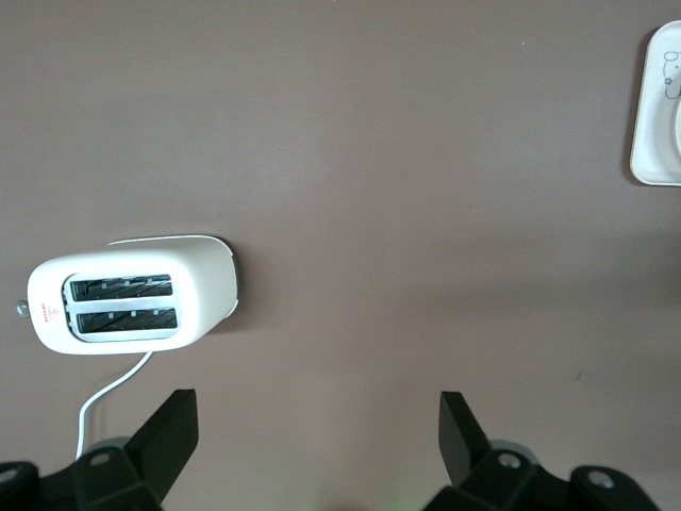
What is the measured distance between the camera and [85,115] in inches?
24.73

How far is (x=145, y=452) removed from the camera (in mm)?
114

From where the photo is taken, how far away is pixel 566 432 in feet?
2.211

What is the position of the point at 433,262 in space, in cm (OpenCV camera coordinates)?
(13.9, 0.4, 64.0)

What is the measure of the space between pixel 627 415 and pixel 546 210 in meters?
0.366

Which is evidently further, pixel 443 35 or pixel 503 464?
pixel 443 35

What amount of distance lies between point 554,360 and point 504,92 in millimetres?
422

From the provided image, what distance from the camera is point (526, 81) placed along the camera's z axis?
23.33 inches

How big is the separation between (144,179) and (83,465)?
61.8cm

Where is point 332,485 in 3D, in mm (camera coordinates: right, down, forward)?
(-20, 390, 708)

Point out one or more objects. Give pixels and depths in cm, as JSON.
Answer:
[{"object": "toaster", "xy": [133, 294], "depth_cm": 52.7}]

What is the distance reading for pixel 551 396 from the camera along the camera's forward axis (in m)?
0.665

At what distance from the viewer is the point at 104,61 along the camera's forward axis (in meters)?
0.614

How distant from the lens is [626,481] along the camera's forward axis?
9.6 cm

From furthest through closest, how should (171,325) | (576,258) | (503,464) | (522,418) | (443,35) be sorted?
1. (522,418)
2. (576,258)
3. (443,35)
4. (171,325)
5. (503,464)

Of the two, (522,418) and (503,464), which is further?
(522,418)

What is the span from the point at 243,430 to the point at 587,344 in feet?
1.910

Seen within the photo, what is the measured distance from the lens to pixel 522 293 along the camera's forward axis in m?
0.641
